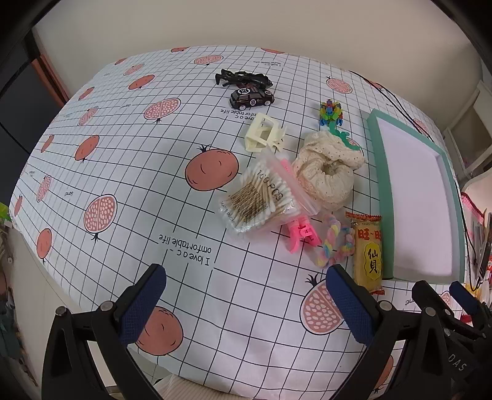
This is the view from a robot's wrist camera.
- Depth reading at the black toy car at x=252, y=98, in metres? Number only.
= 0.263
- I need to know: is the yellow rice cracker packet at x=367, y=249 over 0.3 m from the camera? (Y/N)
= N.
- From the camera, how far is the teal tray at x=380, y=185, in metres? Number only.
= 0.221
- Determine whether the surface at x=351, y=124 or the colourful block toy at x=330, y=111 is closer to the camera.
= colourful block toy at x=330, y=111
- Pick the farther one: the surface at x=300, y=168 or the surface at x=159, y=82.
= surface at x=159, y=82
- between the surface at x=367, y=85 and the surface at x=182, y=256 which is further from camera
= surface at x=367, y=85
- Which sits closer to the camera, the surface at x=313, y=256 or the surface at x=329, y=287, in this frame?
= surface at x=329, y=287
